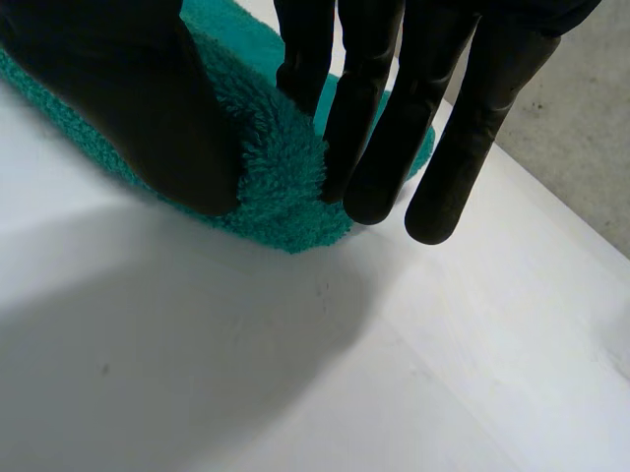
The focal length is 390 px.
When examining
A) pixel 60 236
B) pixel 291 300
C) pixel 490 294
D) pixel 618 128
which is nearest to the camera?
pixel 60 236

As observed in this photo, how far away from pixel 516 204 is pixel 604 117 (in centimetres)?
25.9

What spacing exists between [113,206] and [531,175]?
0.618 m

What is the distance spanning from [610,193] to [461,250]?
0.447 meters

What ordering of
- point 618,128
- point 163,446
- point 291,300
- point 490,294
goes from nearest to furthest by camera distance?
point 163,446 < point 291,300 < point 490,294 < point 618,128

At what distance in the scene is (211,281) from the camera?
129 millimetres

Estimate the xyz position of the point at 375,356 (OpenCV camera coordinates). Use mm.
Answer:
(24, 47, 146)

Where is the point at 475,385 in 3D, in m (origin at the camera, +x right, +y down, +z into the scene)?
(0.071, 0.066, 0.166)

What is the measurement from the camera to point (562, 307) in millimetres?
277

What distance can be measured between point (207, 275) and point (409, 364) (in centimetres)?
8.6

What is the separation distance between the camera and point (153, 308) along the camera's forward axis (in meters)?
0.111

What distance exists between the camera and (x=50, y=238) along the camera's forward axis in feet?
0.355

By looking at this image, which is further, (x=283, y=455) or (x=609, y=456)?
(x=609, y=456)

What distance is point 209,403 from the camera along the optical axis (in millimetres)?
102

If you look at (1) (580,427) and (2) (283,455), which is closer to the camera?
(2) (283,455)

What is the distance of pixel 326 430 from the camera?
11.4 cm

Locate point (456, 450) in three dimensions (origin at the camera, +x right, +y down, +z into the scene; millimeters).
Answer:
(51, 77, 136)

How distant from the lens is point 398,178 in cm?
12.5

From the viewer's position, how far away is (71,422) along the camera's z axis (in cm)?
8.3

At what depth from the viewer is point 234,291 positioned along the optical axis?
0.131 metres

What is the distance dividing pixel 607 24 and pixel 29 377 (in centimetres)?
68.9

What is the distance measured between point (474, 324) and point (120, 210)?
17.3 centimetres

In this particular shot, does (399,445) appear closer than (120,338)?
No
